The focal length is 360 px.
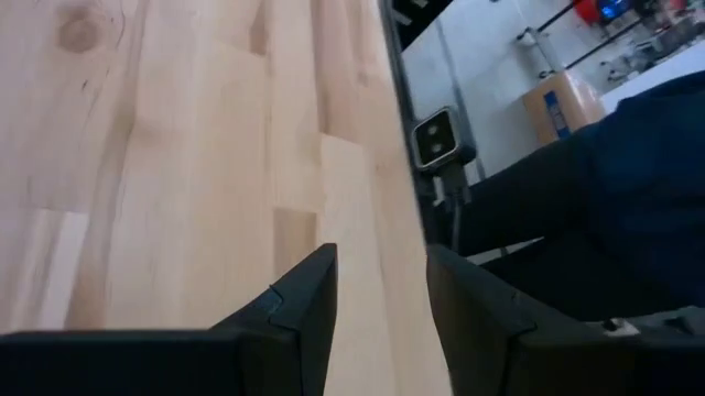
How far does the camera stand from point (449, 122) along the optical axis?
305 mm

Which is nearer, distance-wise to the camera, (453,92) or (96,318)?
(96,318)

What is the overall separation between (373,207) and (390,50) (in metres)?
0.21

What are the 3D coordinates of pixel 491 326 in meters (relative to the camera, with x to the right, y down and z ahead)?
(0.026, 0.024, 0.067)

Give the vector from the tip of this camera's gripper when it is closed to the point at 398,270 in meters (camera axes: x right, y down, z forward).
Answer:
(0.023, 0.034, 0.163)

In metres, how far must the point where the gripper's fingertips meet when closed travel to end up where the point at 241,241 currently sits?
0.13

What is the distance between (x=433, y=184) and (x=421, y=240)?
0.06 m

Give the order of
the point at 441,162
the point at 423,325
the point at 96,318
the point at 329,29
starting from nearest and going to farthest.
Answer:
the point at 96,318, the point at 423,325, the point at 441,162, the point at 329,29

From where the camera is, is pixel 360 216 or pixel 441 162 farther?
pixel 441 162

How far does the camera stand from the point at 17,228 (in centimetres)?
15.5

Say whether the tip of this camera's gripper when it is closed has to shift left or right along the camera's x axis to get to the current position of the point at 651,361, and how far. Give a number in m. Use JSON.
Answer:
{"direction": "right", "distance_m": 0.020}

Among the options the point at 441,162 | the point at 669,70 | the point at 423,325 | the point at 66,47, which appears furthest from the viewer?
the point at 669,70

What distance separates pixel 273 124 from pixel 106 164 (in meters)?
0.11

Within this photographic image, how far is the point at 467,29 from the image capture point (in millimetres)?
3311

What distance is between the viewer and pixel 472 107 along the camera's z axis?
2.73 metres

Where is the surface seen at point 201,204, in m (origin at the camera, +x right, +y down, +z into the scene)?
(-0.089, 0.002, 0.206)

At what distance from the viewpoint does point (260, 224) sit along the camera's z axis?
8.75 inches

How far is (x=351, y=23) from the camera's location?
1.216 feet

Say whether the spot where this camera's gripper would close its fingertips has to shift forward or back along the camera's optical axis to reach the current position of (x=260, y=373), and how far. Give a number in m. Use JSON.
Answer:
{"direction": "back", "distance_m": 0.068}

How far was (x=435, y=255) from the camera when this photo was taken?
0.10 m

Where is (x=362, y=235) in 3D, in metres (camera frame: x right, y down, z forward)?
(0.006, 0.026, 0.266)

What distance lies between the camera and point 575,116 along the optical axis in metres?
2.86

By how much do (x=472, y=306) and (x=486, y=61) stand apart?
3622mm

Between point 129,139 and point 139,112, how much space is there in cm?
1.9

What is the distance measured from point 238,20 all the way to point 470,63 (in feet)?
10.34

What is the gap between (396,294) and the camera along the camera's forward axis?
262 millimetres

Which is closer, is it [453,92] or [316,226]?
[316,226]
